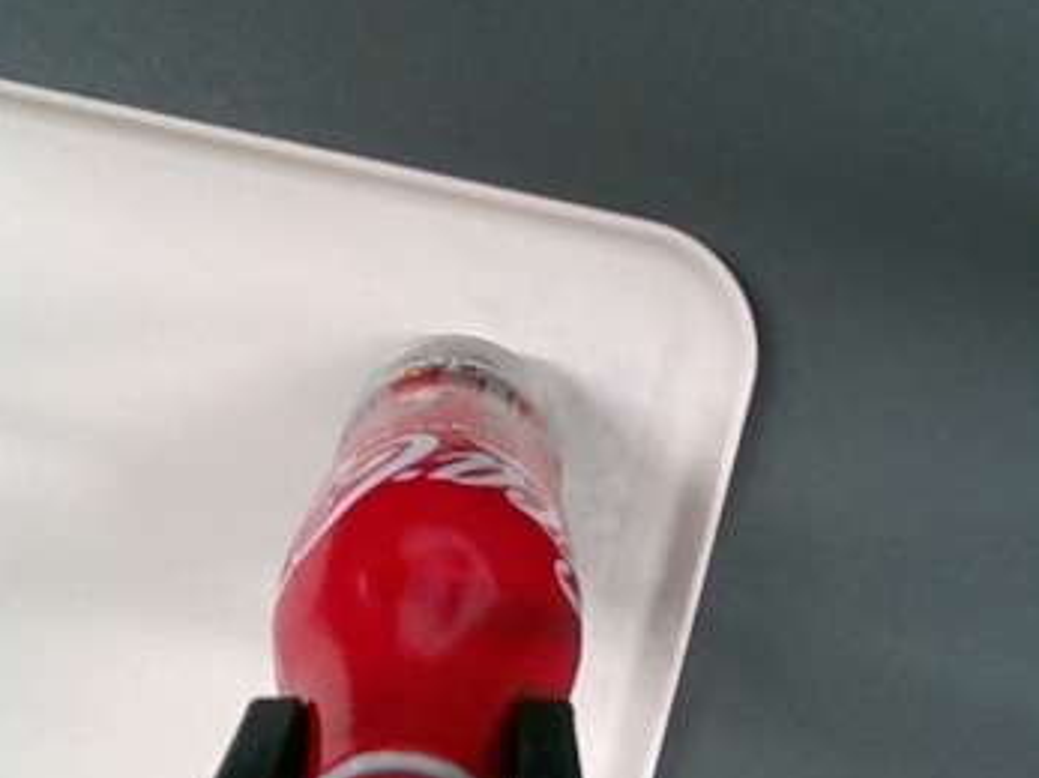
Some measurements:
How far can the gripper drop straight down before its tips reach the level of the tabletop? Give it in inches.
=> The tips are 6.5 in up.
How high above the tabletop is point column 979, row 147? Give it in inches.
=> It's 0.0 in up.
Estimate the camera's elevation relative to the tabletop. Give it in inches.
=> It's 12.3 in up.
